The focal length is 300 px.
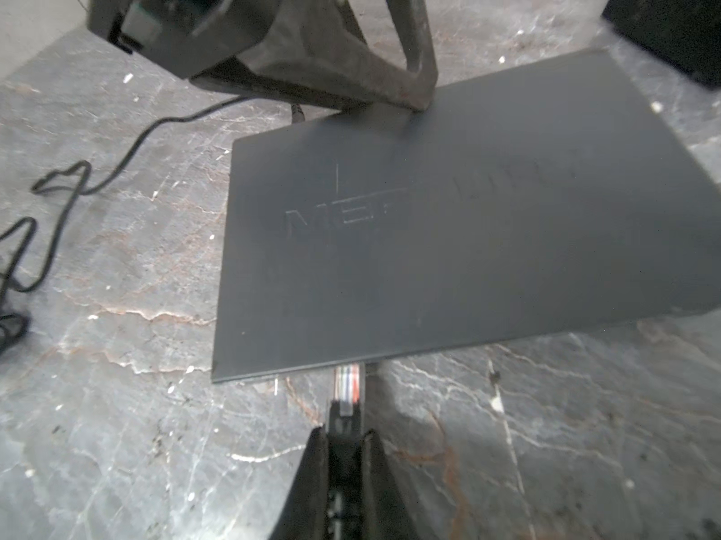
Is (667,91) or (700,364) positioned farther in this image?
(667,91)

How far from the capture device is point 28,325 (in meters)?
0.14

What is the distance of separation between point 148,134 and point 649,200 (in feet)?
0.84

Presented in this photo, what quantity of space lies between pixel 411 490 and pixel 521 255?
0.08m

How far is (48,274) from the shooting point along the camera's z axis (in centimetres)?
15.6

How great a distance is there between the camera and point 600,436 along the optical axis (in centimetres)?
9.4

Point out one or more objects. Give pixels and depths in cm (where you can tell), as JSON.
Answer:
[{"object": "plug", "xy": [348, 386]}, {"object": "switch", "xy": [472, 224], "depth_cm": 10.5}]

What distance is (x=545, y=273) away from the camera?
9.4 centimetres

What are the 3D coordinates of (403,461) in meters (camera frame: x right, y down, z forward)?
(0.013, 0.057, 0.097)

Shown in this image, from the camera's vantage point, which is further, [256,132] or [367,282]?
[256,132]

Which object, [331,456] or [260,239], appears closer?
[331,456]

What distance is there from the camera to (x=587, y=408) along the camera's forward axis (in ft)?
0.32

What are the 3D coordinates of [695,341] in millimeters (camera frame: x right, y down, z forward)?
(106, 21, 101)

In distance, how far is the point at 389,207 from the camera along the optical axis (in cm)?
11.5

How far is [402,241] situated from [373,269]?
0.01 m

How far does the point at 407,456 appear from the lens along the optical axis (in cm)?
9.8

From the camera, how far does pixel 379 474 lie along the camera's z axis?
73 mm

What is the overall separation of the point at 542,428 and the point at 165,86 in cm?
29.0
